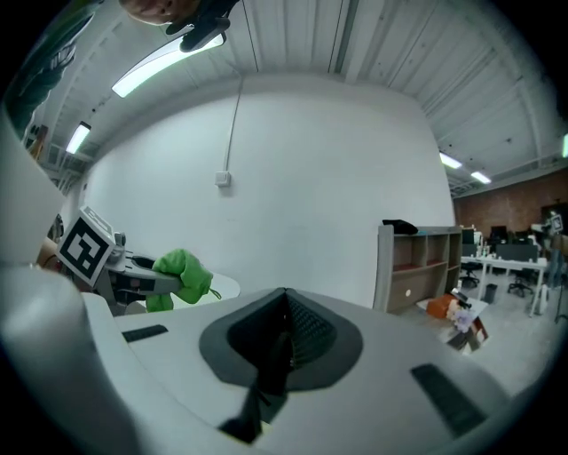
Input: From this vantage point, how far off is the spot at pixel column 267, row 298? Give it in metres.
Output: about 0.094 m
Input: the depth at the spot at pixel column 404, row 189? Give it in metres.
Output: about 0.759 m
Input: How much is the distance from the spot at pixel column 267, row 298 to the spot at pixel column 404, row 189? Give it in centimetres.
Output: about 113.6 cm
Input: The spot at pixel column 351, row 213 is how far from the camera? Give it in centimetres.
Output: about 76.0 cm
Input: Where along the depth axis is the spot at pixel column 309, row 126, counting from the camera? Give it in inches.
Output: about 31.4 in
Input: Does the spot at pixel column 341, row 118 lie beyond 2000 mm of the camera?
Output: no
